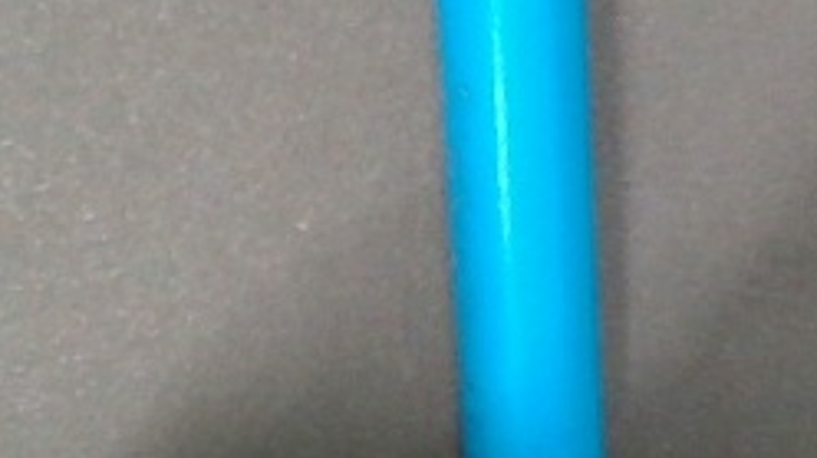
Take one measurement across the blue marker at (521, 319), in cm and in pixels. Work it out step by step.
Physical span ≈ 1.5 cm
Edges: (459, 322), (597, 316)
Span in the image = √((597 − 459)² + (322 − 316)²) = 138 px
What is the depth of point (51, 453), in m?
0.148
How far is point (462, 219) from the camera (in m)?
0.134
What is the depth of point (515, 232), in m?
0.131
